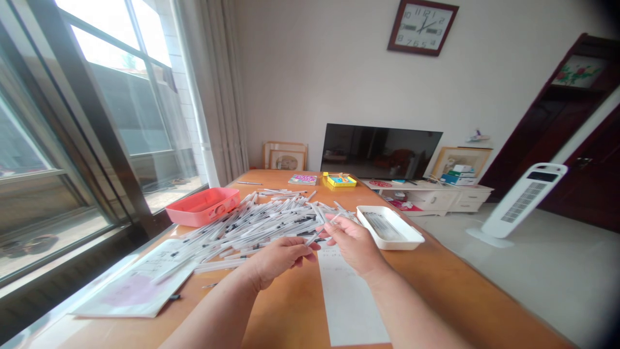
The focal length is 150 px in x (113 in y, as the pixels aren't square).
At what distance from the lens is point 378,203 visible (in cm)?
72.6

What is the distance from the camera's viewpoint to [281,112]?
142.0 centimetres

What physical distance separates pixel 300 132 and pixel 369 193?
1160mm

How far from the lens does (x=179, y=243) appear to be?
402 millimetres

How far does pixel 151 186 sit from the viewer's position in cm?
260.8

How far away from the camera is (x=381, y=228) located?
488mm

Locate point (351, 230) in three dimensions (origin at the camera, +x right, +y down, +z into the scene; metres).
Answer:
(0.076, 0.130, 0.292)

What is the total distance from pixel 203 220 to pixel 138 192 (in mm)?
594

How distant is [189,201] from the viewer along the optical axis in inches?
21.37

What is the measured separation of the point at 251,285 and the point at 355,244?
0.175 metres

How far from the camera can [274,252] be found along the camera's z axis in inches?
10.13

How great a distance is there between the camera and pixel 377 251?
0.836ft

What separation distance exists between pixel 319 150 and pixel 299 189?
91.2 centimetres

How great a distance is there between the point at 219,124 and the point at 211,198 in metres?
0.744

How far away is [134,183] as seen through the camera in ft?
2.405

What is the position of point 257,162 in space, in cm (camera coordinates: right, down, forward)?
(-66.4, -27.0, 190.3)

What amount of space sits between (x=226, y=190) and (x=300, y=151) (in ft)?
4.120

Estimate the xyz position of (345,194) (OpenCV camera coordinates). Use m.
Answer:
(0.184, 0.108, 0.840)
